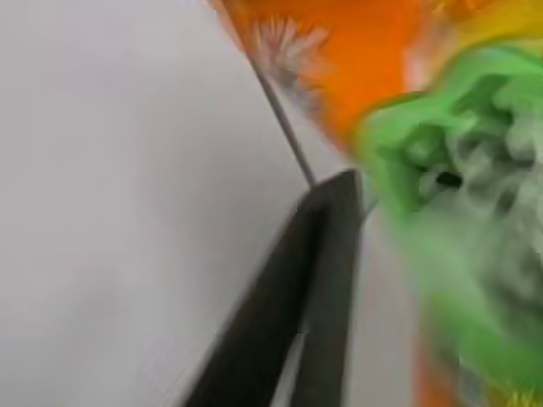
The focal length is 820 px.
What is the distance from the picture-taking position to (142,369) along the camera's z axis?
327 millimetres

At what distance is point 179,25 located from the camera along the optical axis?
1.427ft

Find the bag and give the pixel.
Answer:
[524,298]

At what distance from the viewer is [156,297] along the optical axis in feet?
1.144

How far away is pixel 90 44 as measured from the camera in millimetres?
437

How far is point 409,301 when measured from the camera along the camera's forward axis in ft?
1.051

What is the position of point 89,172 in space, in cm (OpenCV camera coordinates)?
(-7.8, -1.3, 39.7)

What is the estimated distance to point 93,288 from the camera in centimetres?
36.3

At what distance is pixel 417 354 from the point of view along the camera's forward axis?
0.994ft

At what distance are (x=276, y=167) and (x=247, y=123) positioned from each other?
3.4 cm

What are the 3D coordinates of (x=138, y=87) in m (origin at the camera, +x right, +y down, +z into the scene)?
(-0.060, -0.055, 0.418)

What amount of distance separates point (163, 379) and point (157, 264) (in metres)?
0.057

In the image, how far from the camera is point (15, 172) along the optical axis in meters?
0.406
